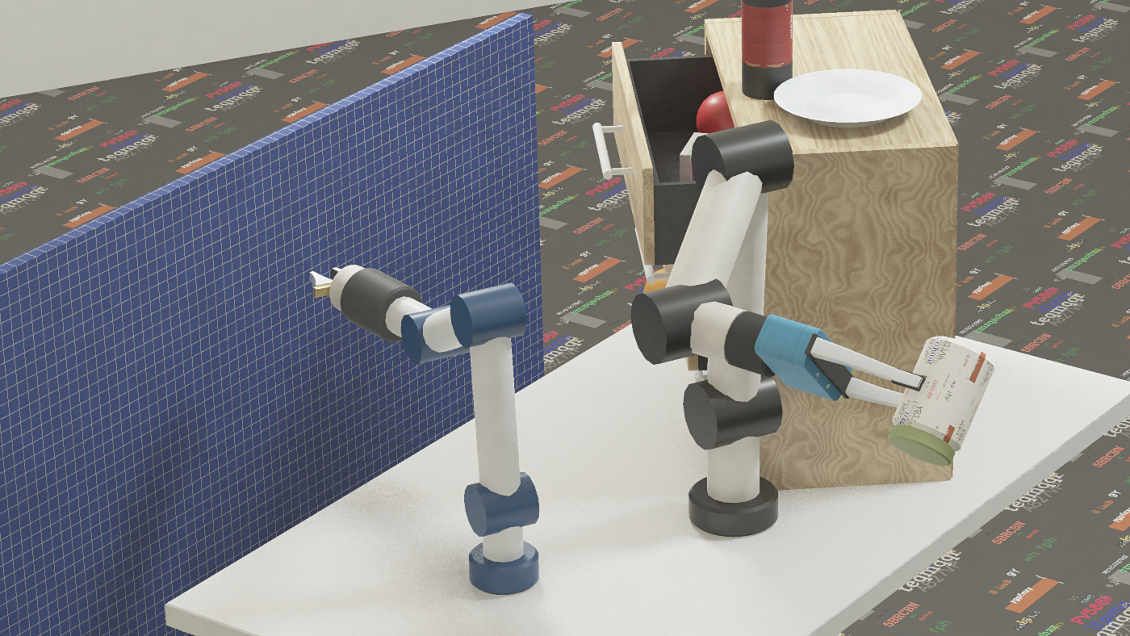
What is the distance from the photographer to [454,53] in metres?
5.107

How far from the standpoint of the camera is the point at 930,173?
174.93 inches

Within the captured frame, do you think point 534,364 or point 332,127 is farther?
point 534,364

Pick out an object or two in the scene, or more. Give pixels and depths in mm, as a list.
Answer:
- plate [847,97]: 4569 mm

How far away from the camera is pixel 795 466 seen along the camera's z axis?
4.584m

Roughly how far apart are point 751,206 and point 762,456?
411 mm

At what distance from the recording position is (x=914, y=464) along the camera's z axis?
4.595 meters

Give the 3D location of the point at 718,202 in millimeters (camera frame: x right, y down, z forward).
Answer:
(168, -127, 4260)

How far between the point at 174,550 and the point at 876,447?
911 millimetres

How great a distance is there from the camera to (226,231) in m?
4.804

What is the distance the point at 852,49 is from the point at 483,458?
76.1 cm

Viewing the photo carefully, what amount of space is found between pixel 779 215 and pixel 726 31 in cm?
41.8

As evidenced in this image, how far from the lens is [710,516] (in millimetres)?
4485

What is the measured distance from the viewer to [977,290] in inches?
279.20

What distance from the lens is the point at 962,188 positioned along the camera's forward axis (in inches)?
296.64

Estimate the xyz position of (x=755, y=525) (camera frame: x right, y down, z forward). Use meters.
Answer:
(0.220, 0.239, 4.487)

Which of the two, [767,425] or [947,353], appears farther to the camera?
[767,425]

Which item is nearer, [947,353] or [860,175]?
[947,353]
